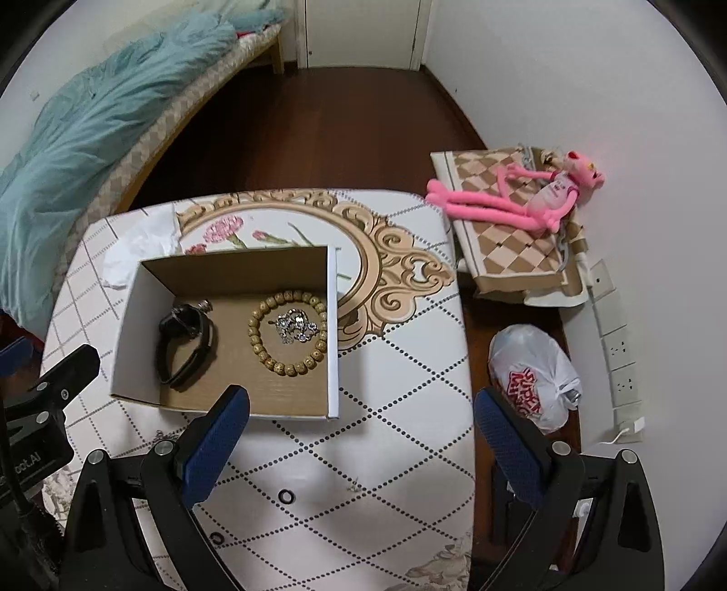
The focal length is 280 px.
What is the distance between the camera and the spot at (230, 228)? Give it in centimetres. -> About 29.0 cm
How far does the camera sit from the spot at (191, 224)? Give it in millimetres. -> About 291 mm
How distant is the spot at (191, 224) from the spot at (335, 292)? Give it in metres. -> About 0.241 m
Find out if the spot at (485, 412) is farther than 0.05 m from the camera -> Yep
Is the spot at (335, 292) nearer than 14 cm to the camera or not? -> Nope
